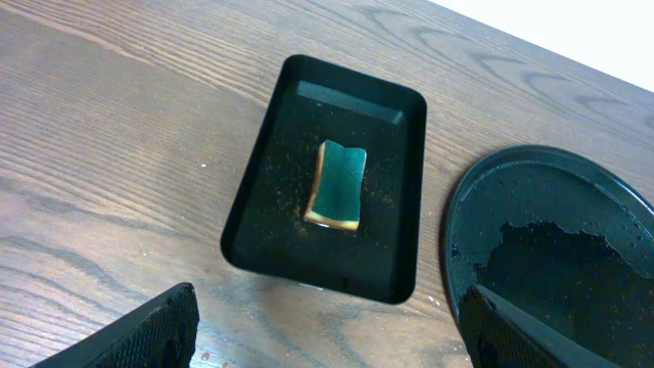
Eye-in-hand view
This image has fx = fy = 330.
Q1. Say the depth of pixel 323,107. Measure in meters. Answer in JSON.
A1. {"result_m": 0.427}

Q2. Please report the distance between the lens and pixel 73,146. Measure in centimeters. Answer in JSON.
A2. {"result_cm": 33.7}

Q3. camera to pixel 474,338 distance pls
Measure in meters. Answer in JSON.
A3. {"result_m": 0.093}

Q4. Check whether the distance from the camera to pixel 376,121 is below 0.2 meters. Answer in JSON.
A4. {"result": false}

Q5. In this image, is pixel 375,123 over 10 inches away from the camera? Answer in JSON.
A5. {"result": true}

